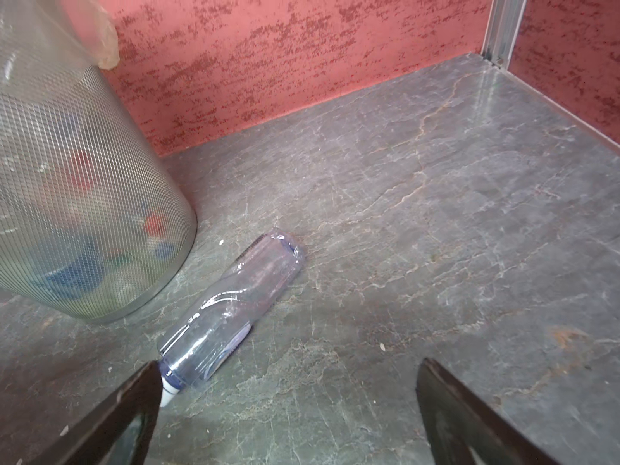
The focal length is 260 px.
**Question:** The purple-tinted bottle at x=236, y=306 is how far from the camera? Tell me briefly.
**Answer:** 23.8cm or so.

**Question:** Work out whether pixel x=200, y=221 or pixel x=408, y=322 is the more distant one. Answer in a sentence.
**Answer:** Pixel x=200, y=221 is the farther one.

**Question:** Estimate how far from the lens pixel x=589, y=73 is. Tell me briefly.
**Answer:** Around 37.4cm.

